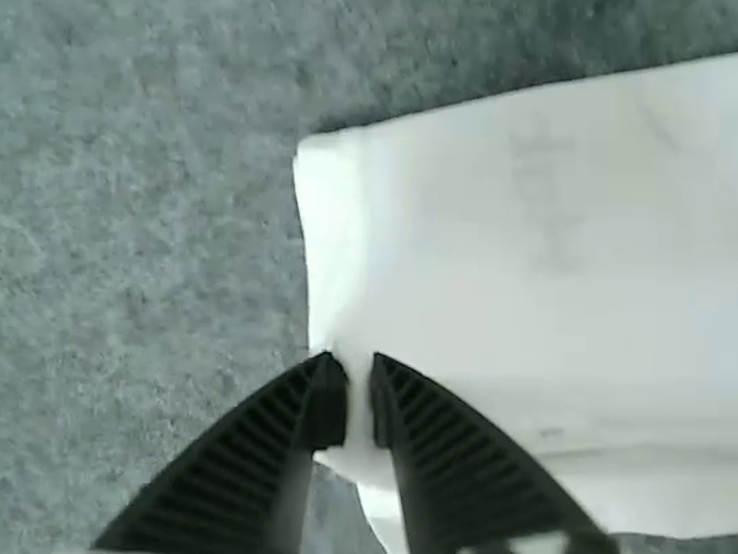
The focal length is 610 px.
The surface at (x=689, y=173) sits 7 inches from the camera.
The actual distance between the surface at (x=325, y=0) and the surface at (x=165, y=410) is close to 6 inches.
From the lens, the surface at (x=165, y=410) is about 9 inches away.
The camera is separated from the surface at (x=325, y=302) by 8 inches.
